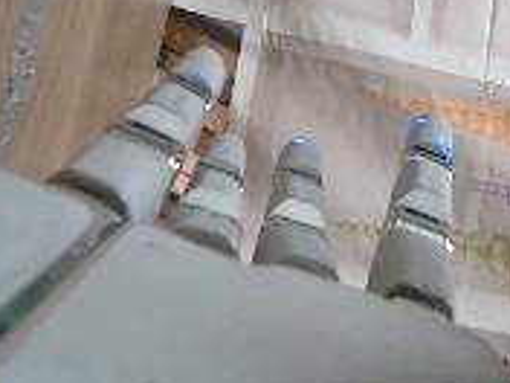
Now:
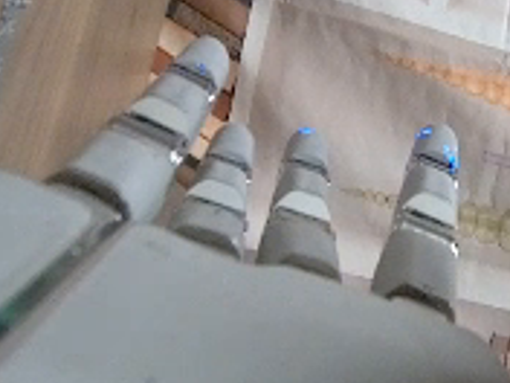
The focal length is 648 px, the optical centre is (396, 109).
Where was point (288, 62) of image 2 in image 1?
[276, 104]
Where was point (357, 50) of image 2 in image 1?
[343, 89]
